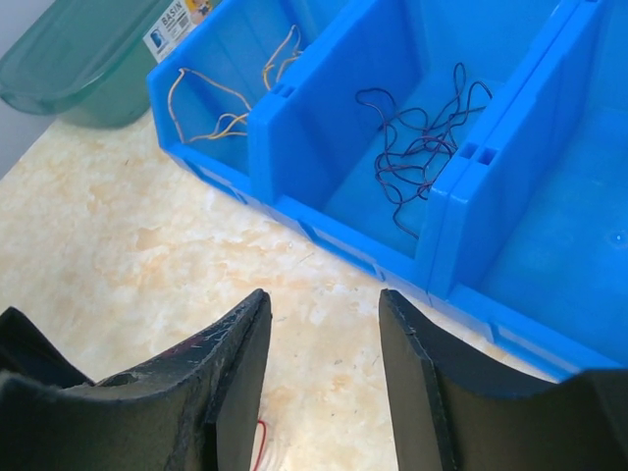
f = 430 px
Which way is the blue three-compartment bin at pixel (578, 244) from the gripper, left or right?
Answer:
right
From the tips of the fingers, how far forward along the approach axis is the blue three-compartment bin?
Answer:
roughly 108 millimetres
